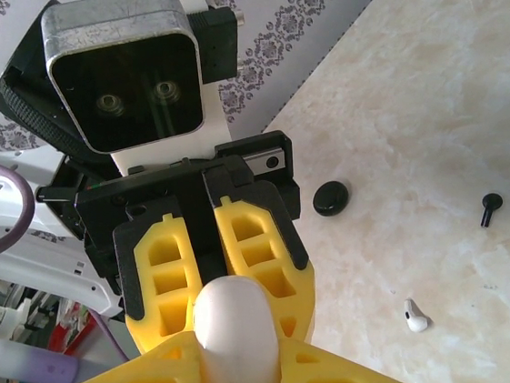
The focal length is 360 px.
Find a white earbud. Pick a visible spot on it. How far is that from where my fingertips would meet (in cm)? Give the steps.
Where the fingertips would meet: pixel (244, 357), depth ≈ 9.3 cm
White earbud: pixel (416, 317), depth ≈ 32.8 cm
Forward = object depth - fingertip depth = 32.8 - 9.3 = 23.5 cm
Right of the fingertips ≈ 16.1 cm
Down from the fingertips ≈ 5.2 cm
Straight-line distance = √(forward² + right² + down²) = √(23.5² + 16.1² + 5.2²) = 29.0 cm
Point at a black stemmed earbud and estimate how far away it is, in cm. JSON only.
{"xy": [492, 207], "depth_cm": 32.1}
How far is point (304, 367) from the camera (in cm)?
7.3
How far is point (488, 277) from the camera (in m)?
0.306
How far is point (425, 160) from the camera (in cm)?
40.5
